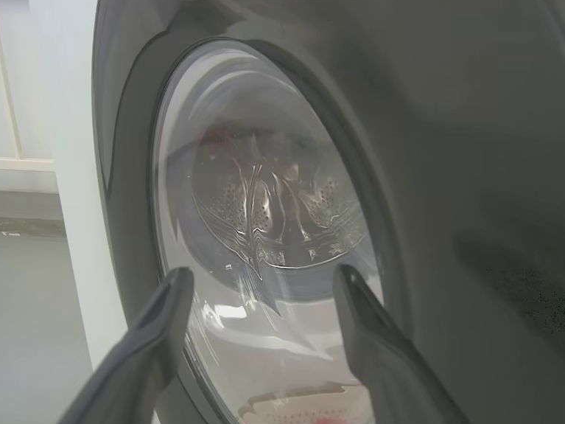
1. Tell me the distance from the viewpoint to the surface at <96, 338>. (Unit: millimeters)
~484 mm.
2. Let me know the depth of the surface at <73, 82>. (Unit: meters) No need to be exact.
~0.35 m.
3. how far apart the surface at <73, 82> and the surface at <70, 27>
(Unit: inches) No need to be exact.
~2 in.
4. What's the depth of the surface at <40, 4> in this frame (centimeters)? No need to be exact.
~33 cm.
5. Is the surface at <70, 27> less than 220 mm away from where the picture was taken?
No.
